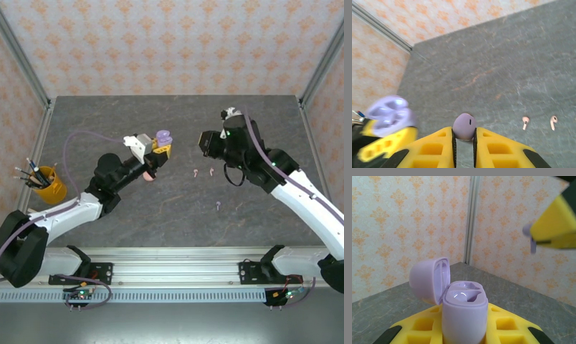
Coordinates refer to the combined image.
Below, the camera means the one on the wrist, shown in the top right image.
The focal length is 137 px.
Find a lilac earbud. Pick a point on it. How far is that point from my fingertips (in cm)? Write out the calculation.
Where the fingertips would meet: pixel (465, 134), depth: about 9.3 cm
Lilac earbud: pixel (464, 126), depth: about 8.5 cm
Forward = object depth - fingertip depth = 8.5 - 9.3 = -0.8 cm
Right of the fingertips: about -0.1 cm
Down from the fingertips: about -0.8 cm
Total distance = sqrt(forward^2 + right^2 + down^2) = sqrt((-0.8)^2 + (-0.1)^2 + (-0.8)^2) = 1.1 cm
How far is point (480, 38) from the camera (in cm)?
56.4
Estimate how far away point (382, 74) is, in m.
0.73
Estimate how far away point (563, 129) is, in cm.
31.0
